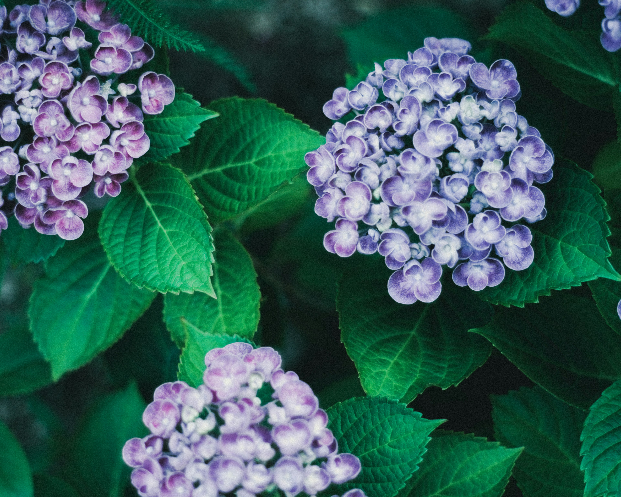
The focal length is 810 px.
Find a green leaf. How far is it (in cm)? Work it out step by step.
Position in the image: (81, 304)
Edges: (56, 379), (95, 220)
Apparent size = sqrt((95 - 56)**2 + (379 - 220)**2) = 164 px
Actual size ~ 10.0 cm
Depth = focal length * actual size / apparent size = 810 * 10.0 / 164 = 49.4 cm
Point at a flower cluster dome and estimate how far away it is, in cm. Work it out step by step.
Position in the image: (431, 170)
Edges: (416, 51), (437, 297)
Apparent size = sqrt((437 - 416)**2 + (297 - 51)**2) = 247 px
Actual size ~ 12.2 cm
Depth = focal length * actual size / apparent size = 810 * 12.2 / 247 = 40.0 cm
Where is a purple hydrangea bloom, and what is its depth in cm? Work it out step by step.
Position in the image: (416, 282)
Edges: (388, 292), (441, 271)
Apparent size = sqrt((441 - 388)**2 + (292 - 271)**2) = 57 px
Actual size ~ 2.9 cm
Depth = focal length * actual size / apparent size = 810 * 2.9 / 57 = 41.2 cm
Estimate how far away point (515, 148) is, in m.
0.394
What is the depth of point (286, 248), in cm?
63.8
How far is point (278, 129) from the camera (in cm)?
46.2
